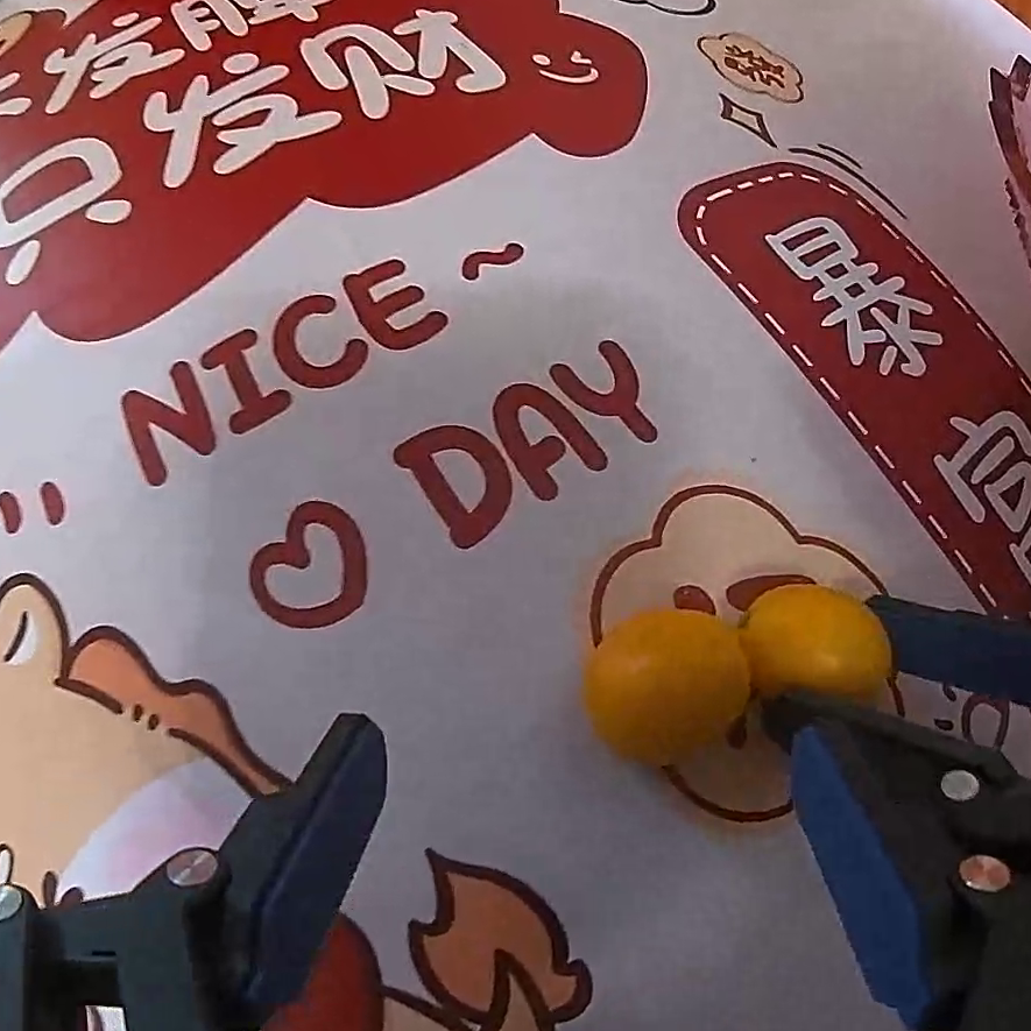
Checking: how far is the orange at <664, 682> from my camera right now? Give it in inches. 5.5 inches
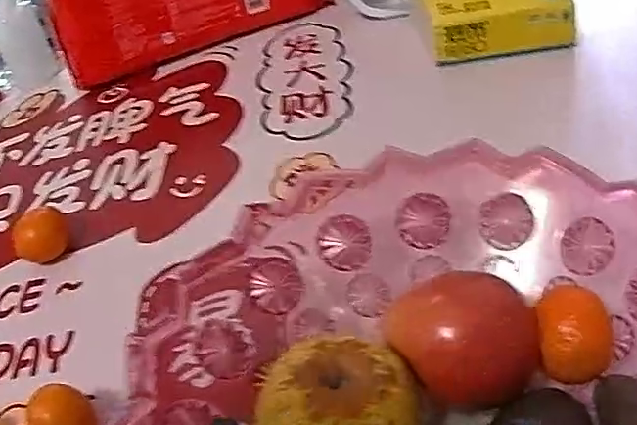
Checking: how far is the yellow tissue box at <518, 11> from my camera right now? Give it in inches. 18.4 inches
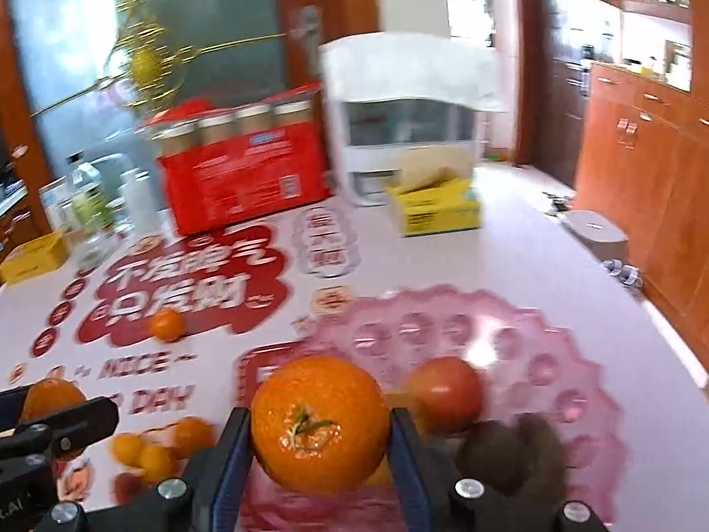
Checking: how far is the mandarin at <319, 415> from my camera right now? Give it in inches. 4.0 inches
